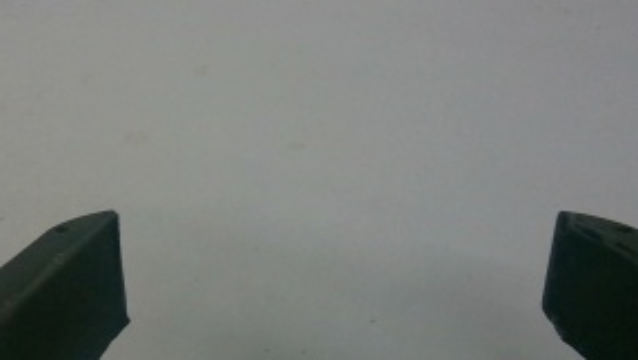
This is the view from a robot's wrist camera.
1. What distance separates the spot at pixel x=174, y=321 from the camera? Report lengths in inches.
5.1 inches.
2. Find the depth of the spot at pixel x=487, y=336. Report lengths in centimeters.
I'd estimate 12.8 centimeters.
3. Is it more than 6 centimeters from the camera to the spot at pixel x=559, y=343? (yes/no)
Yes.
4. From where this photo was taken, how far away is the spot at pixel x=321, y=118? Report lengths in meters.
Depth: 0.182 meters.
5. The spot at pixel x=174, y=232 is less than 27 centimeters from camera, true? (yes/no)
Yes.
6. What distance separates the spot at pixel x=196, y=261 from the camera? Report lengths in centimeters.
The depth is 14.1 centimeters.
